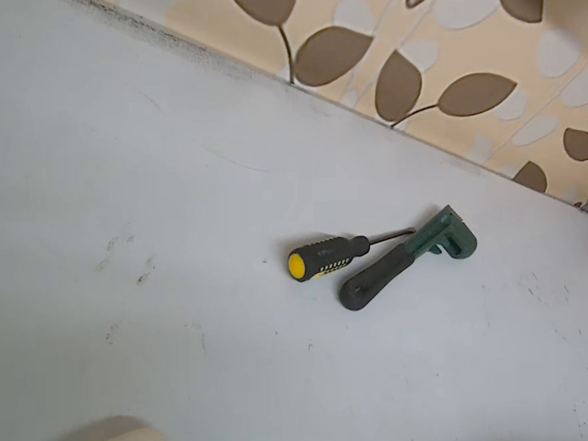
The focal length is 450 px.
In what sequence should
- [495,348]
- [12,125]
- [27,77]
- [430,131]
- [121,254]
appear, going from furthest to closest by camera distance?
[430,131]
[495,348]
[27,77]
[12,125]
[121,254]

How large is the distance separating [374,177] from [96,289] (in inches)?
12.45

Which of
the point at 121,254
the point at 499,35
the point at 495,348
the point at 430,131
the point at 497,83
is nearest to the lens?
the point at 121,254

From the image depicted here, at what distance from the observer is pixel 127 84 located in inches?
16.78

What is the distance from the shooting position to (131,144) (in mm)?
389

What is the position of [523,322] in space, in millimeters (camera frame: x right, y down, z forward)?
(277, 115, 494)

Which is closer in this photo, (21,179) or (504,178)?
(21,179)

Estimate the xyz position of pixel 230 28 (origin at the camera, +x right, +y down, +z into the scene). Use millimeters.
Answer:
(-64, -199, 529)

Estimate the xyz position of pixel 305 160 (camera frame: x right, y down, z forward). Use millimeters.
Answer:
(17, -58, 479)

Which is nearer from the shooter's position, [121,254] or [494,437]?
[121,254]

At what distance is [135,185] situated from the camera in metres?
0.366

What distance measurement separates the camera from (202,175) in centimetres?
40.3

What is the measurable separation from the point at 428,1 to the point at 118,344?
0.460m

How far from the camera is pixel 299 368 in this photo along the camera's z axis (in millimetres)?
334

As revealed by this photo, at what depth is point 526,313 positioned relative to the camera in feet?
1.665

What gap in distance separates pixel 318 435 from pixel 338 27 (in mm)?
417

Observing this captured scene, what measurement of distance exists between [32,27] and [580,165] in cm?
80.3

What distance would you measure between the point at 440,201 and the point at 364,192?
12.9 centimetres

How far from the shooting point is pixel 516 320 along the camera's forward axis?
0.489 m

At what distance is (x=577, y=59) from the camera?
1.900ft

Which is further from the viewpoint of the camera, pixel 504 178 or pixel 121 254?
pixel 504 178

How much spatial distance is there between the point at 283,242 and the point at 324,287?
5.1 centimetres

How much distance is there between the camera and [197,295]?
1.099 feet
